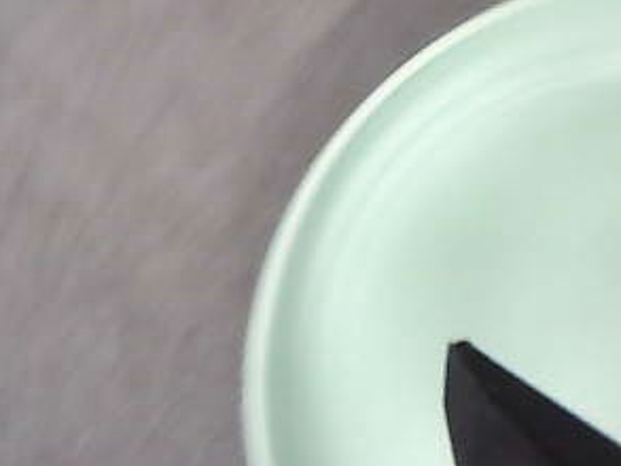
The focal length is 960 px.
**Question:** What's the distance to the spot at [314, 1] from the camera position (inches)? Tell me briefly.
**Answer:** From the viewpoint of this photo, the spot at [314, 1] is 9.8 in away.

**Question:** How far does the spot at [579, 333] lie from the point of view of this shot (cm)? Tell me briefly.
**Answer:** The spot at [579, 333] is at a depth of 24.8 cm.

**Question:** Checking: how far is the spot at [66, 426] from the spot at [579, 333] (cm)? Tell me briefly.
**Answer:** The Euclidean distance from the spot at [66, 426] to the spot at [579, 333] measures 13.4 cm.

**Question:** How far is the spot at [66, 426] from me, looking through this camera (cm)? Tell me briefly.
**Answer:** The distance from the camera to the spot at [66, 426] is 25.7 cm.

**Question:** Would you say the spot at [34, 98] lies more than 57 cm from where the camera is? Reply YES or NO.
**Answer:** NO

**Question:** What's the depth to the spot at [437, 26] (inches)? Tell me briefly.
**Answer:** Looking through the camera, the spot at [437, 26] is about 9.8 in away.

